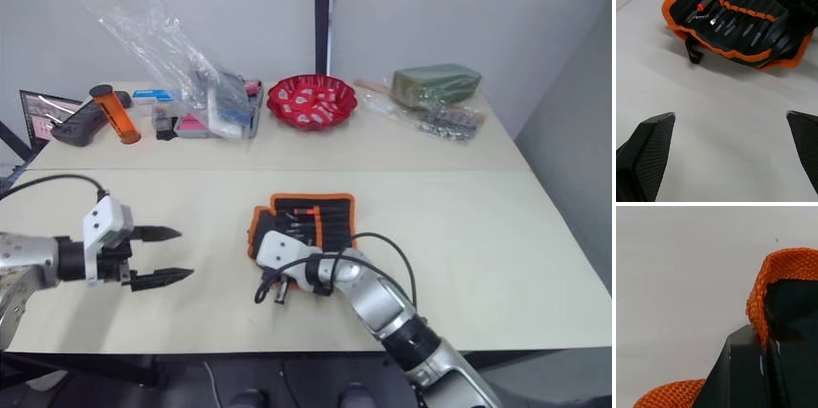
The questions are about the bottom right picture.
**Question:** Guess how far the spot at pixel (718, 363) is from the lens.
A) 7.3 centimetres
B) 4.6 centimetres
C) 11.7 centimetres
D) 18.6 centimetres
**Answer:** A) 7.3 centimetres

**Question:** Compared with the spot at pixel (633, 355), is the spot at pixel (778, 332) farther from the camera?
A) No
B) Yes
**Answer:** A) No

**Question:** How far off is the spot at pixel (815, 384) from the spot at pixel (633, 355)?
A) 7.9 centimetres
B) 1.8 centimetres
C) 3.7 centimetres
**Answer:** A) 7.9 centimetres

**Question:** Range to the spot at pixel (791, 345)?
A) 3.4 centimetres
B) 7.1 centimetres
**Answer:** B) 7.1 centimetres

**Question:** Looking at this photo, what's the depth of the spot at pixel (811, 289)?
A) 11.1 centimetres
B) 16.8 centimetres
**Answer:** A) 11.1 centimetres

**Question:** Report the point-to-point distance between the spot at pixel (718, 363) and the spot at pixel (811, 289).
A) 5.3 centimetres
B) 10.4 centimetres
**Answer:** A) 5.3 centimetres

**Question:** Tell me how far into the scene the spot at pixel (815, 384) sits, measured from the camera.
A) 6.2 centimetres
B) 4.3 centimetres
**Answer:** A) 6.2 centimetres

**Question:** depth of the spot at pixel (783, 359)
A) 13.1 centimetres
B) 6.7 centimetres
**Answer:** B) 6.7 centimetres

